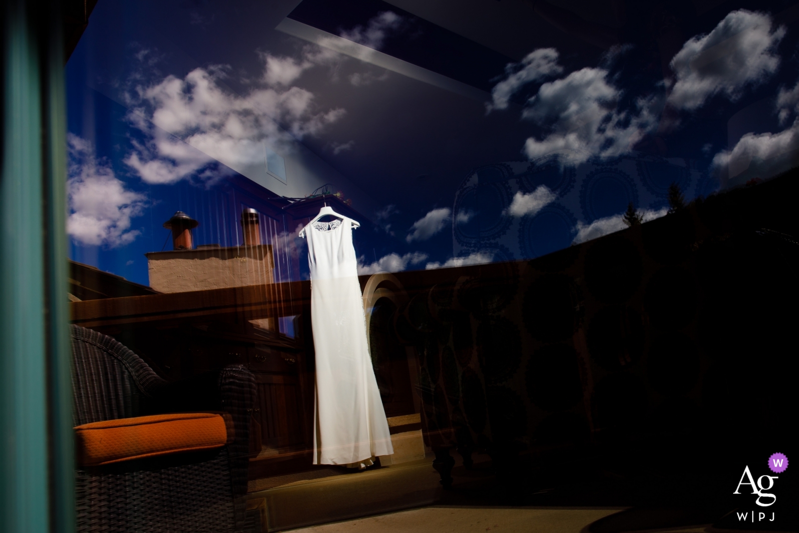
Which is nearer to the camera, would you say: the hanging garment or the spot at pixel (111, 382)?
=> spot at pixel (111, 382)
Could you check which is nearer to the camera, the wooden hanger or the orange seat cushion?
=> orange seat cushion
i need the depth for the spot at pixel (322, 206)
Use feet. Leave out the unit.
=> 11.6
I'd like the distance from the camera to the spot at pixel (40, 51). Use feet. Leave out the unit.
=> 4.6
The spot at pixel (781, 430) — depth? Use feet. Leave out the unit.
=> 7.1
